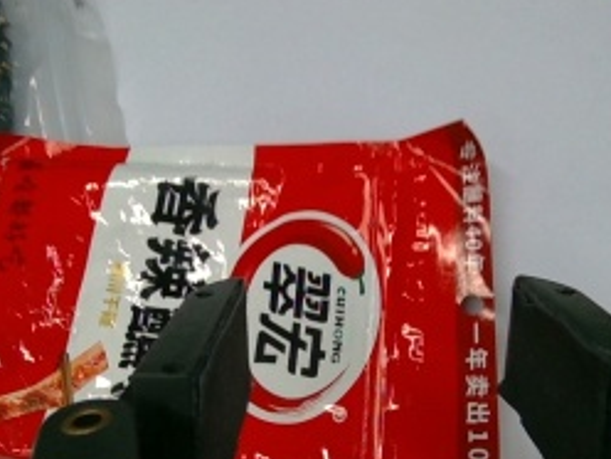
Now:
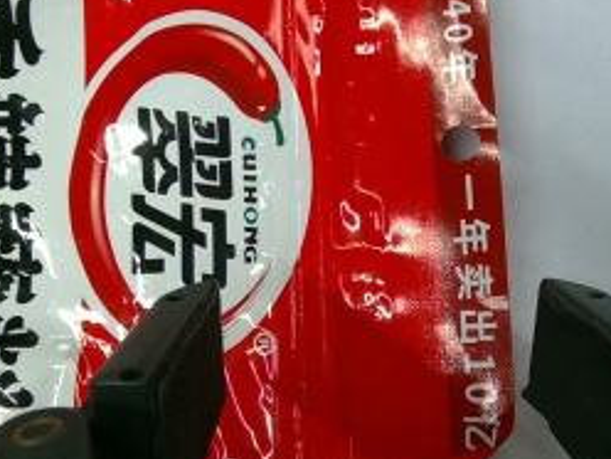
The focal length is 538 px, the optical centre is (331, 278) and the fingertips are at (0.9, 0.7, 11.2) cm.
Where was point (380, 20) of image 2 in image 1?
[429, 233]
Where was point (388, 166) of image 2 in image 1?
[427, 314]
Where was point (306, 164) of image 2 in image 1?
[377, 307]
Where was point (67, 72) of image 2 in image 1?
[231, 236]
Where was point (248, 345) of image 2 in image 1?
[328, 415]
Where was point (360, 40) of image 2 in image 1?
[416, 241]
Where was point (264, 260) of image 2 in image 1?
[345, 362]
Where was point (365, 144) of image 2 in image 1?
[415, 300]
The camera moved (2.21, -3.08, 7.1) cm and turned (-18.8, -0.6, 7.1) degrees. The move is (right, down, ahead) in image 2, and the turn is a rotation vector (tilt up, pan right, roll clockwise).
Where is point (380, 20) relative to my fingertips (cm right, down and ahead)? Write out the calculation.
In image 1: (429, 233)
Lens distortion: small
Without the rotation = (429, 233) rotated by (18.8, 0.6, -7.1) degrees = (426, 29)
Parallax in x = 426 - 380 = 46 px
Pixels from centre = 426 - 331 = 95 px
Depth = (focal length * move right - pixels from centre * move ahead) / parallax = (538 * 2.21 - 95 * 7.1) / 46 = (1188.98 - 674.5) / 46 = 514.48 / 46 = 11.2 cm
Right of the camera = (x - centre x) * depth / focal length = (380 - 331) * 11.2 / 538 = 1.0 cm
Down from the camera = (y - centre y) * depth / focal length = (20 - 278) * 11.2 / 538 = -5.4 cm
Offset = (right, down, depth) - fingertips = (1.0, -5.4, 11.2) - (0.9, 0.7, 11.2) = (0.1, -6.1, 0.0) cm
Between the fingers? no
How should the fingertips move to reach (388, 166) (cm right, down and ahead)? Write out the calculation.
In image 1: (427, 314)
Lens distortion: small
Without the rotation = (427, 314) rotated by (18.8, 0.6, -7.1) degrees = (429, 121)
Parallax in y = 121 - 166 = -45 px
Pixels from centre = 121 - 278 = -157 px
Depth = (focal length * move down - pixels from centre * move ahead) / parallax = (538 * (-3.08) - (-157) * 7.1) / (-45) = (-1657.04 - (-1114.7)) / (-45) = -542.34 / (-45) = 12.1 cm
Right of the camera = (x - centre x) * depth / focal length = (388 - 331) * 12.1 / 538 = 1.3 cm
Down from the camera = (y - centre y) * depth / focal length = (166 - 278) * 12.1 / 538 = -2.5 cm
Offset = (right, down, depth) - fingertips = (1.3, -2.5, 12.1) - (0.9, 0.7, 11.2) = (0.4, -3.2, 0.9) cm
Between the fingers? no
